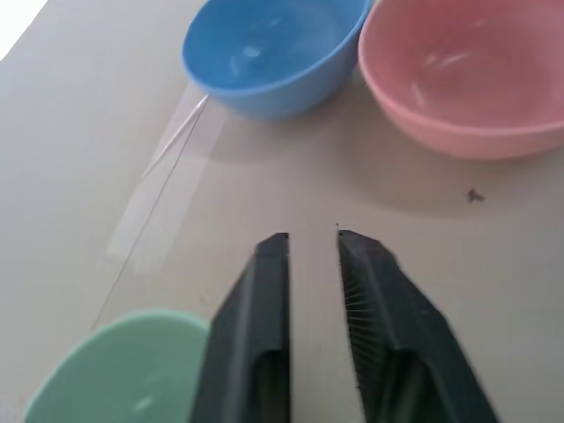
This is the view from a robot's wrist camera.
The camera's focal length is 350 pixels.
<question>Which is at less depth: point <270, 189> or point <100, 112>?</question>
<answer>point <270, 189></answer>
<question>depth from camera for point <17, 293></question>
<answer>about 296 mm</answer>
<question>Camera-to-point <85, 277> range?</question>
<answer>about 276 mm</answer>
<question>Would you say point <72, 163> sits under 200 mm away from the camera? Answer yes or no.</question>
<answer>no</answer>
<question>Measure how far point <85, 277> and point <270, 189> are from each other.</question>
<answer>about 168 mm</answer>
